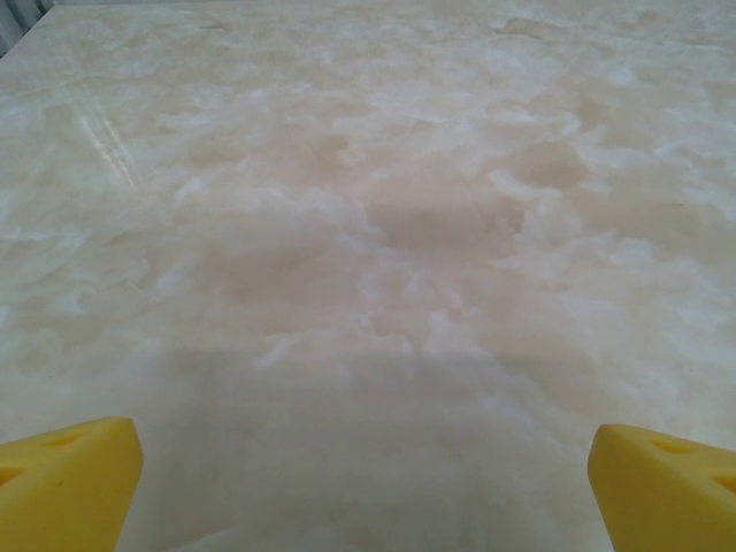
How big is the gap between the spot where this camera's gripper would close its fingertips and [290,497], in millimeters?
60

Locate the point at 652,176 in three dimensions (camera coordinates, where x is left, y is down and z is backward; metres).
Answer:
(-0.141, -0.050, -0.216)

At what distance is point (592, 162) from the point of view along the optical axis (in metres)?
0.224

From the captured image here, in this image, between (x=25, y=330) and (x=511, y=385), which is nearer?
(x=511, y=385)

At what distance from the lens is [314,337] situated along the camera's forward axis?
0.172 m

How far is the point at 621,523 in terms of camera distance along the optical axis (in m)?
0.084

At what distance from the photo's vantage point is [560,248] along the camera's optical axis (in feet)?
0.630

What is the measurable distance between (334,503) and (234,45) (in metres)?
0.301

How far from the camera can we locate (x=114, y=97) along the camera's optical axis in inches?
11.04

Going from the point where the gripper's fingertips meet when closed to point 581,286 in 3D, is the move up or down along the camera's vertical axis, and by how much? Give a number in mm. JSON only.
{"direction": "up", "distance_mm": 31}

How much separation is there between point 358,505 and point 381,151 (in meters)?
0.168

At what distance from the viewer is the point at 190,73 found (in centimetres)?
29.3

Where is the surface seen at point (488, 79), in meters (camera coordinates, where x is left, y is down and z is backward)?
(-0.077, -0.121, -0.272)

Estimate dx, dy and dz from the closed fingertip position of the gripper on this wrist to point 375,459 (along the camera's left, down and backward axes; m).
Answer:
(-0.004, 0.023, -0.051)

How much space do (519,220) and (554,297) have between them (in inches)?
1.67

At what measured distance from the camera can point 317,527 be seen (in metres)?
0.134

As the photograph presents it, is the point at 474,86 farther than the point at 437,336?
Yes

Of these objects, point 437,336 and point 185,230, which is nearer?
point 437,336

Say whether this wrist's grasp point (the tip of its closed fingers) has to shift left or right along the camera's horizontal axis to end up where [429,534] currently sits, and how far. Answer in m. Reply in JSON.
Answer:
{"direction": "right", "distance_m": 0.019}

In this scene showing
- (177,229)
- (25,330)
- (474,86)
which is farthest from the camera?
(474,86)

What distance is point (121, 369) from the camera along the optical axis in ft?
0.550

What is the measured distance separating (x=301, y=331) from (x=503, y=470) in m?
0.085

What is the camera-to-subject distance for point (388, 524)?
0.437 feet

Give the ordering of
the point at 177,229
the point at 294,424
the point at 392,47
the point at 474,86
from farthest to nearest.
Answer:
1. the point at 392,47
2. the point at 474,86
3. the point at 177,229
4. the point at 294,424

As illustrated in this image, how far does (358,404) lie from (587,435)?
76 mm

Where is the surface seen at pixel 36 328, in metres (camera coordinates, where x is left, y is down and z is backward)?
(0.130, 0.019, -0.180)

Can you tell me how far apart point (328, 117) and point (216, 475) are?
0.193 metres
